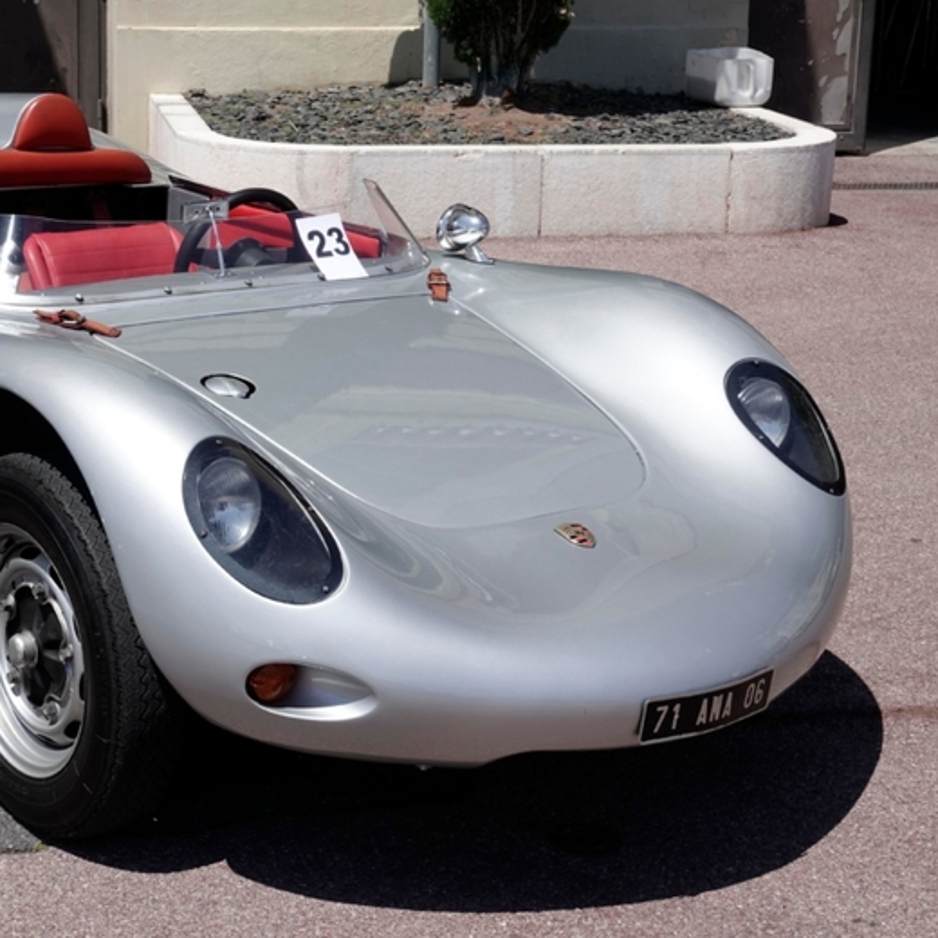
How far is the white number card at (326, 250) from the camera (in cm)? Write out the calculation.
Edges: (313, 215), (345, 279)
Actual size ≈ 17.1 cm
Apparent size = sqrt((345 - 313)^2 + (279 - 215)^2) = 72 px
Focal length ≈ 1740 px
Depth = focal length * actual size / apparent size = 1740 * 17.1 / 72 = 413.3 cm
